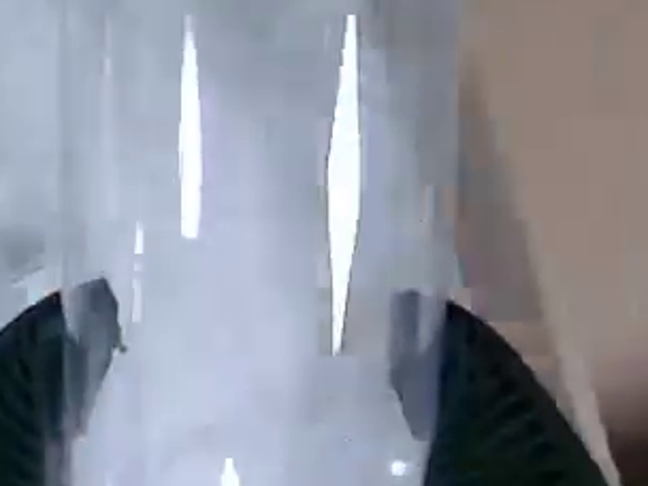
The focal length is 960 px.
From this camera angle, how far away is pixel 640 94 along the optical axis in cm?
22.7

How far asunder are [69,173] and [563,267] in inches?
4.58

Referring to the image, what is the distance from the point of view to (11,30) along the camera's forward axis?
0.686 ft

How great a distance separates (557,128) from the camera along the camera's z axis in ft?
0.738

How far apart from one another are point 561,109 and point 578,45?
1.5cm

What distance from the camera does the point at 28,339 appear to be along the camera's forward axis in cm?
11.1

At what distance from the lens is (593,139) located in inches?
8.90

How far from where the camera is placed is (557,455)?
0.319 ft

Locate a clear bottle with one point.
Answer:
[261, 71]

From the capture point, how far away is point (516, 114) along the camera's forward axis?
0.734 feet

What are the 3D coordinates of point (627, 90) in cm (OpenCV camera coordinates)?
(7.0, -3.5, 22.6)

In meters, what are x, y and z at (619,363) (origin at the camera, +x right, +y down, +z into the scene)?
(0.069, 0.028, 0.231)

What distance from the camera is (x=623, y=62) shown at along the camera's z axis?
0.225m

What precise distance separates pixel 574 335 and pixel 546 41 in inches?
2.71
